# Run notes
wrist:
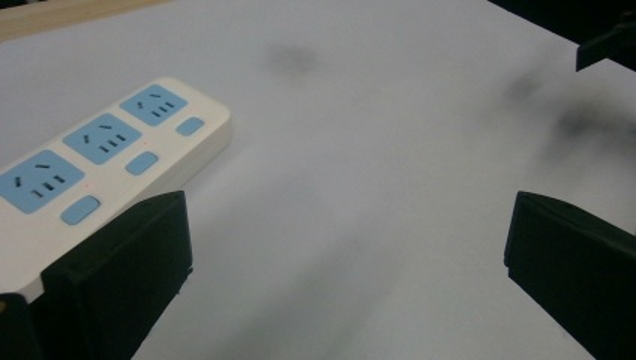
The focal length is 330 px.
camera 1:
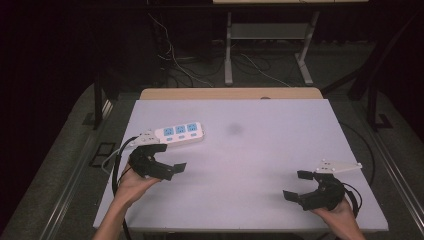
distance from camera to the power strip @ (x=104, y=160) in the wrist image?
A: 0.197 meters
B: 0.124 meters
A
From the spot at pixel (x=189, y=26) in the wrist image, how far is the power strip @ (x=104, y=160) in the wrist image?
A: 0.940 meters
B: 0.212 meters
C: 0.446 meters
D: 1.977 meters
B
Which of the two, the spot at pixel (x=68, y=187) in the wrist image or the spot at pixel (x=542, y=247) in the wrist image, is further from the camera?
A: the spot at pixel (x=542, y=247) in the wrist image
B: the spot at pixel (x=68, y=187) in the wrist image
B
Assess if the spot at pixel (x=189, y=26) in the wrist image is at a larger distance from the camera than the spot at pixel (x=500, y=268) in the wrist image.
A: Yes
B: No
A
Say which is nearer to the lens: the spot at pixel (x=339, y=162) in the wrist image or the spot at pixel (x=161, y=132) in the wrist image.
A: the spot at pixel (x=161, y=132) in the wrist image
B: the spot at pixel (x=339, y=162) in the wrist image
A
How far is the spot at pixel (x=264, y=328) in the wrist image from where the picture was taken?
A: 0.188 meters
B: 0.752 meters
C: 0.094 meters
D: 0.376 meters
A
